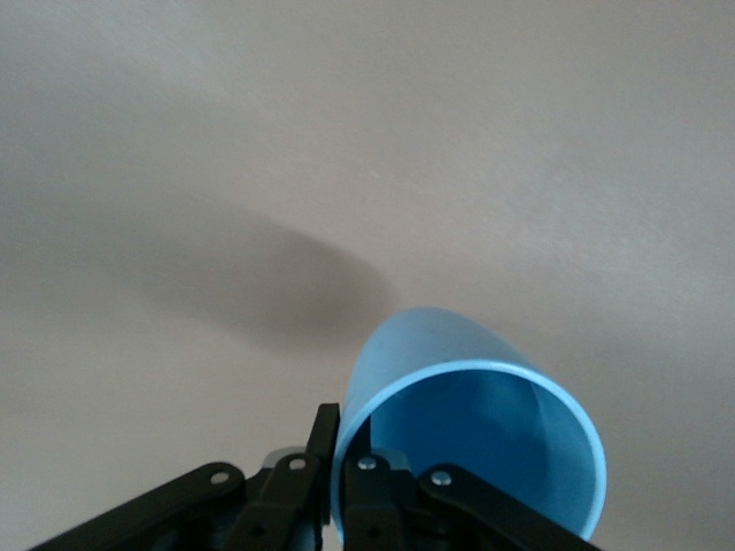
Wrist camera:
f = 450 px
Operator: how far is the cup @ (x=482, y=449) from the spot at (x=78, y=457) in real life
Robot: Approximately 11.0 inches.
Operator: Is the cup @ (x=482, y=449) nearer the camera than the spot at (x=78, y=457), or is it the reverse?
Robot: The cup @ (x=482, y=449).
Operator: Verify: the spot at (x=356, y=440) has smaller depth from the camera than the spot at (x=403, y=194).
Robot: Yes.
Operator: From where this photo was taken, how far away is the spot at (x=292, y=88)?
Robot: Approximately 9.8 inches.
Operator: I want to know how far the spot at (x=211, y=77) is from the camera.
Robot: Approximately 9.7 inches.
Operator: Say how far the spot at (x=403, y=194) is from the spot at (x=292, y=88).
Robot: Approximately 3.4 inches.
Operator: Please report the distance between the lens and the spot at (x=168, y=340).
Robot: Approximately 11.2 inches.
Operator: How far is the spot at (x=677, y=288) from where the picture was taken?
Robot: Approximately 11.3 inches.
